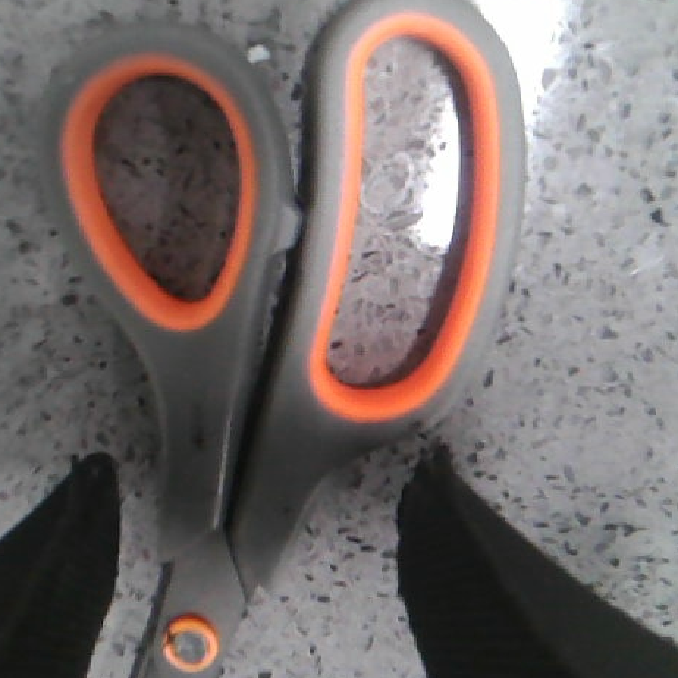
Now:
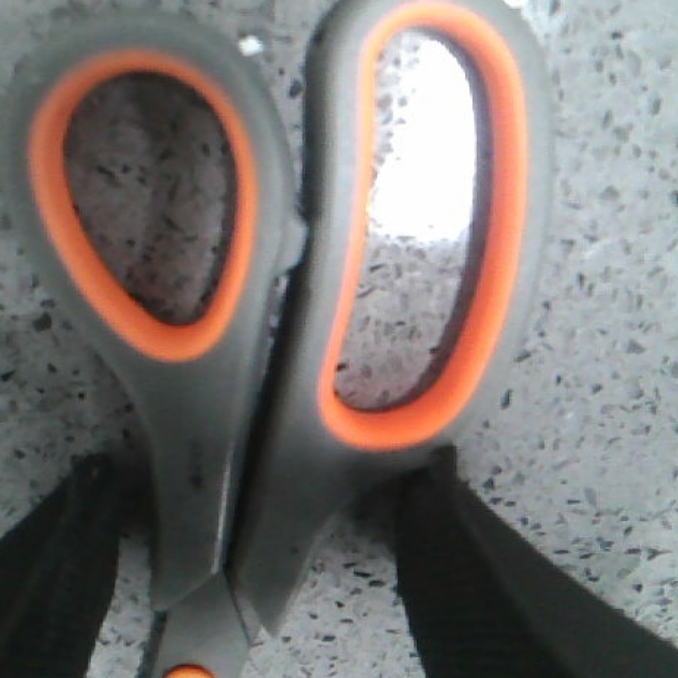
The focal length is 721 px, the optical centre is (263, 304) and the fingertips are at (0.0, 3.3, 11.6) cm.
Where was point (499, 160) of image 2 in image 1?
[478, 157]
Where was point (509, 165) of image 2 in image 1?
[485, 161]
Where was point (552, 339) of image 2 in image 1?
[531, 324]
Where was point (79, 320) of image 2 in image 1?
[101, 295]
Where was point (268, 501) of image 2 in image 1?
[263, 465]
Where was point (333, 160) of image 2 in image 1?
[326, 154]
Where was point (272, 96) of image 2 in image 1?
[273, 96]
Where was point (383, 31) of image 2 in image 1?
[371, 39]
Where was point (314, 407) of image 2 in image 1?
[306, 380]
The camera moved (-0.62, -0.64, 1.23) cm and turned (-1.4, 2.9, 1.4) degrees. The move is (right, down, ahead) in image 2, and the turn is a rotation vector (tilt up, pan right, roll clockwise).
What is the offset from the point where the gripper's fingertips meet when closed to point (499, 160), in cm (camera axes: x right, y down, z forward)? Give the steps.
In image 1: (478, 157)
Lens distortion: small
Without the rotation = (478, 157) rotated by (1.4, -2.9, -1.4) degrees = (436, 136)
Disparity in x = 436 - 499 = -63 px
Pixels from centre = 436 - 263 = 173 px
Depth = (focal length · move right - pixels from centre · move ahead) / disparity = (721 · (-0.62) - 173 · 1.23) / (-63) = (-447.02 - 212.79) / (-63) = -659.81 / (-63) = 10.5 cm
Right of the camera = (x - centre x) · depth / focal length = (499 - 263) · 10.5 / 721 = 3.4 cm
Down from the camera = (y - centre y) · depth / focal length = (160 - 304) · 10.5 / 721 = -2.1 cm
From the fingertips = (right, down, depth) - fingertips = (3.4, -2.1, 10.5) - (0.0, 3.3, 11.6) = (3.4, -5.4, -1.1) cm
Between the fingers? no
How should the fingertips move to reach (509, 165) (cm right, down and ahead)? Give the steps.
In image 1: (485, 161)
Lens distortion: small
Without the rotation = (485, 161) rotated by (1.4, -2.9, -1.4) degrees = (443, 140)
Disparity in x = 443 - 509 = -66 px
Pixels from centre = 443 - 263 = 180 px
Depth = (focal length · move right - pixels from centre · move ahead) / disparity = (721 · (-0.62) - 180 · 1.23) / (-66) = (-447.02 - 221.4) / (-66) = -668.42 / (-66) = 10.1 cm
Right of the camera = (x - centre x) · depth / focal length = (509 - 263) · 10.1 / 721 = 3.4 cm
Down from the camera = (y - centre y) · depth / focal length = (165 - 304) · 10.1 / 721 = -1.9 cm
From the fingertips = (right, down, depth) - fingertips = (3.4, -1.9, 10.1) - (0.0, 3.3, 11.6) = (3.4, -5.2, -1.5) cm
Between the fingers? no
